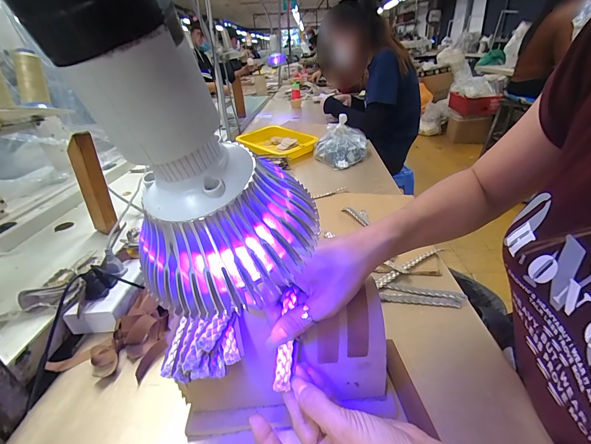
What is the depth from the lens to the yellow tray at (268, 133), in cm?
106.3
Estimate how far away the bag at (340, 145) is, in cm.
95.0
